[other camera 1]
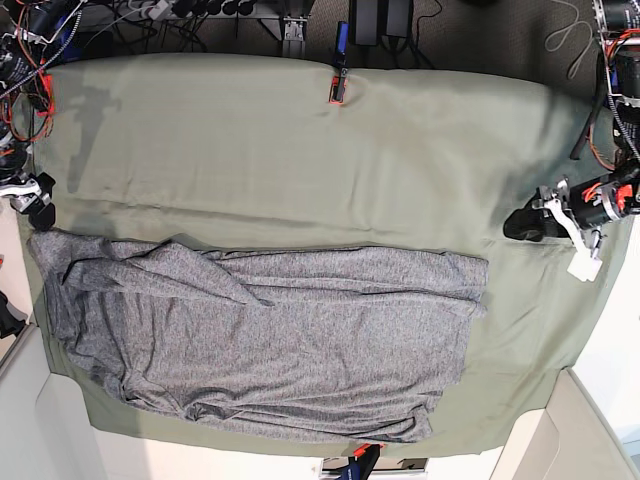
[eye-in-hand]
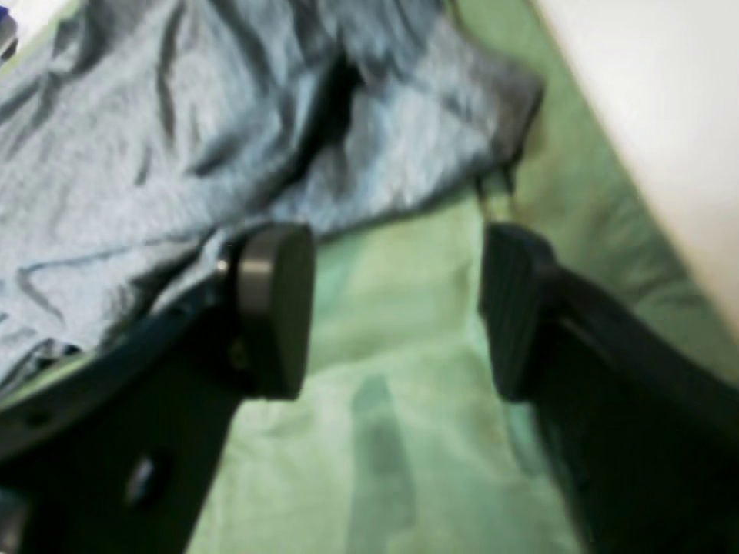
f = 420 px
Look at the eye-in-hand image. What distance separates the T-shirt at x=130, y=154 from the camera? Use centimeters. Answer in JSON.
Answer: {"estimate_cm": 29.2}
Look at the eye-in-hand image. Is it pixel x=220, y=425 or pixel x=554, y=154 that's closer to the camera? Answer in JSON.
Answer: {"estimate": "pixel x=220, y=425"}
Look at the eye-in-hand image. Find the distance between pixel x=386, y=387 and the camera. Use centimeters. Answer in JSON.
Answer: {"estimate_cm": 15.4}
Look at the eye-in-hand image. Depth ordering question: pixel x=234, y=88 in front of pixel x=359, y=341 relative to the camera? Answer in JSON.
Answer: {"estimate": false}
